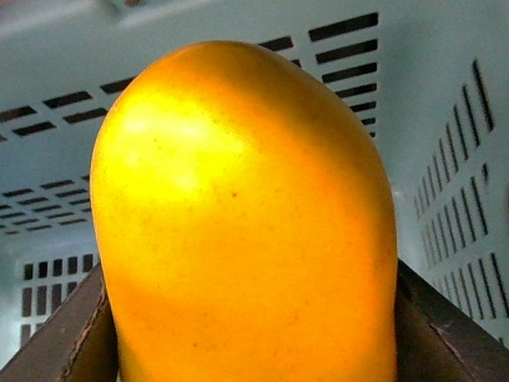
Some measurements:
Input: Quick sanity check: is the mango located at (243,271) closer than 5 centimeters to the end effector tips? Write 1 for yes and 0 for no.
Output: 1
